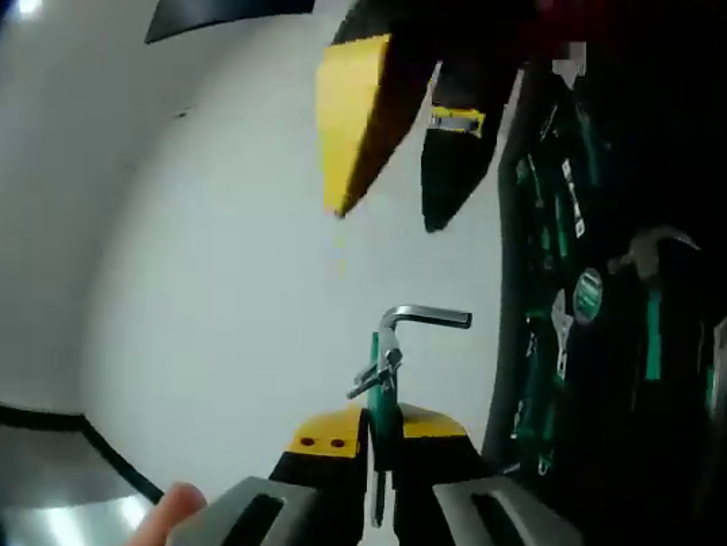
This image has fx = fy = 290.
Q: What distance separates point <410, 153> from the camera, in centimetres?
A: 81.3 cm
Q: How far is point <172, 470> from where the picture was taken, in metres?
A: 0.594 m
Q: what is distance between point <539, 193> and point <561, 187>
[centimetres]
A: 7.3 cm
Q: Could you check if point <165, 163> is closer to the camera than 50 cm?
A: No
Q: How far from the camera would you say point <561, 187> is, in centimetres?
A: 27.9 cm
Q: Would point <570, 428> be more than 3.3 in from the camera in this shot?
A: Yes
